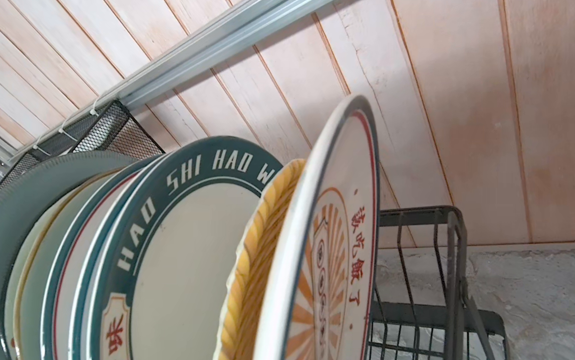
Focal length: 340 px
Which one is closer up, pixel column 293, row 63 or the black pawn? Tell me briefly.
I can't find the black pawn in this picture.
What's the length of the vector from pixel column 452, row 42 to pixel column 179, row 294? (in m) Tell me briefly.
Roughly 0.307 m in a straight line.
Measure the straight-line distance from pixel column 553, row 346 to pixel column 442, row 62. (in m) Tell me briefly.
~0.291 m
